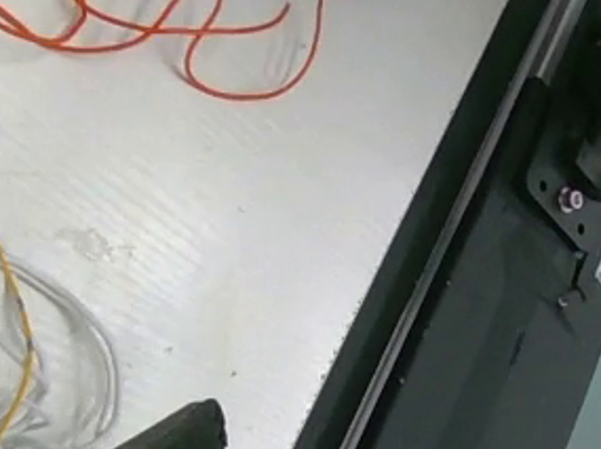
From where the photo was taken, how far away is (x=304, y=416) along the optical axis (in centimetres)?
34.4

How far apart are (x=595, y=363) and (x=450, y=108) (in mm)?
176

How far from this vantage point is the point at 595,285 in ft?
1.49

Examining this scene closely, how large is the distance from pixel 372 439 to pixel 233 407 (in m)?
0.07

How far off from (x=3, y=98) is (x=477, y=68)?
0.23 m

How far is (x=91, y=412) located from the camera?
29.1 cm

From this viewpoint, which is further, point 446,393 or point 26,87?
point 446,393

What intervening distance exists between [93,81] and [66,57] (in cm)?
1.1

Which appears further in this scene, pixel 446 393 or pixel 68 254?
pixel 446 393

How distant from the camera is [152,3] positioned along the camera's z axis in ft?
1.02

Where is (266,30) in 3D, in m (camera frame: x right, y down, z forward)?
(-0.012, -0.074, 0.337)

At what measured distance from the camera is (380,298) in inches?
14.67

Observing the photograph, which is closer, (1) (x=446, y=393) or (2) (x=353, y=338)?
(2) (x=353, y=338)

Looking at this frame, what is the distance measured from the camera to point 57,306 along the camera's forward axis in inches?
11.27

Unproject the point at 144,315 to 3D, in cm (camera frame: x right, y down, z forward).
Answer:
(-5.4, 3.3, 30.3)

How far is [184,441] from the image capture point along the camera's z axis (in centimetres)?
12.7

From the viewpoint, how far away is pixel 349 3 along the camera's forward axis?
36.2 cm

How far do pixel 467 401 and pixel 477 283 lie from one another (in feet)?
0.19

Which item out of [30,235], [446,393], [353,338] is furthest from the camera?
[446,393]

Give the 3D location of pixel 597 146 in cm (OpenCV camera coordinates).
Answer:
(16.1, -4.3, 43.9)

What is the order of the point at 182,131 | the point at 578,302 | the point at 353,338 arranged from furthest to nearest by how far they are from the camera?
the point at 578,302
the point at 353,338
the point at 182,131

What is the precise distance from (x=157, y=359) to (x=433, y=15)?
0.20 m

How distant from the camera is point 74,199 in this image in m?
0.29
